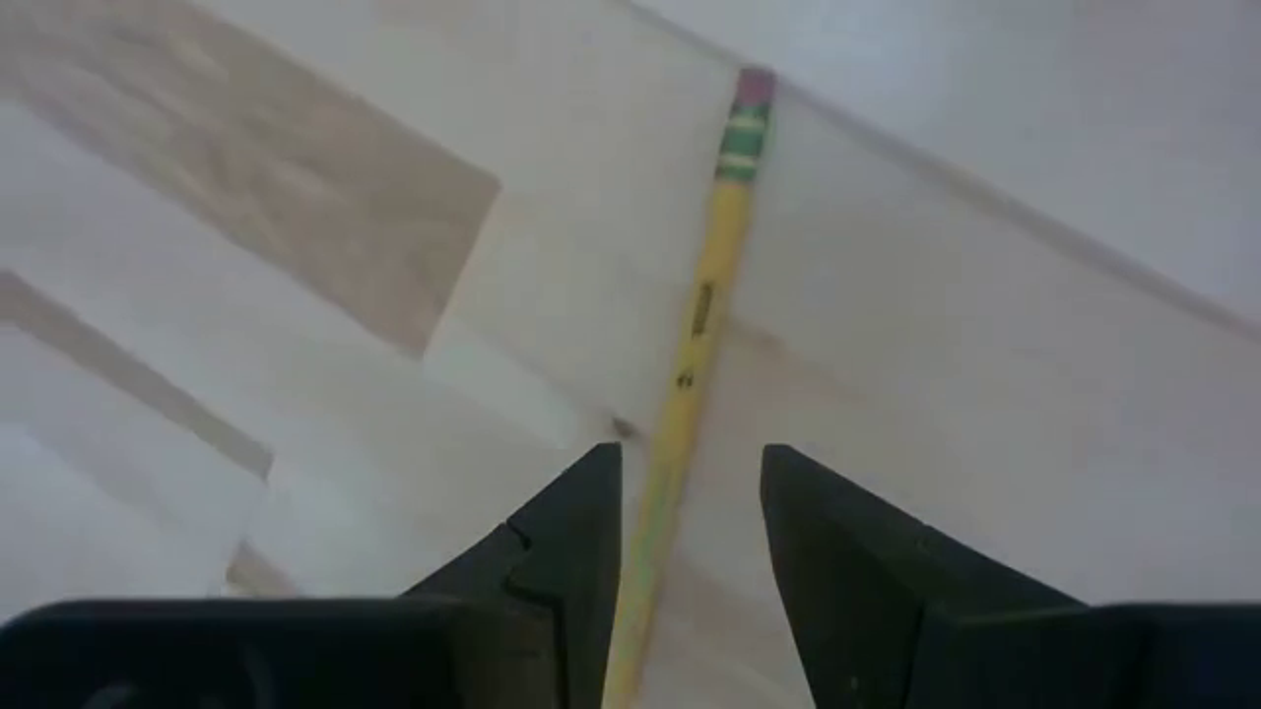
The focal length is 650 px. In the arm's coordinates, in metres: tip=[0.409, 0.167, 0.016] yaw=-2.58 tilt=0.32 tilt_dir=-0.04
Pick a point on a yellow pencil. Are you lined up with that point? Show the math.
Yellow pencil: at (702, 337)
Going straight down, the gripper lands at: (716, 423)
Gap right in the picture ≈ -0.004 m
Gap up in the picture ≈ 0.019 m
Picture right, in the arm's axes = (cos(yaw), sin(yaw)) = (cos(-2.58), sin(-2.58)) = (-0.846, -0.533)
Picture up, in the arm's axes = (-sin(yaw), cos(yaw)) = (0.533, -0.846)
Move = gap right × picture right + gap up × picture up = -0.004 × (-0.846, -0.533) + 0.019 × (0.533, -0.846) = (0.014, -0.014) m
New position = tip + move = (0.409, 0.167) + (0.014, -0.014) = (0.423, 0.153) m
Distance to move = √(0.014² + (-0.014)²) = 0.01980 m
Lined up (within 0.02 m)? 0.01980 < 0.02, so yes
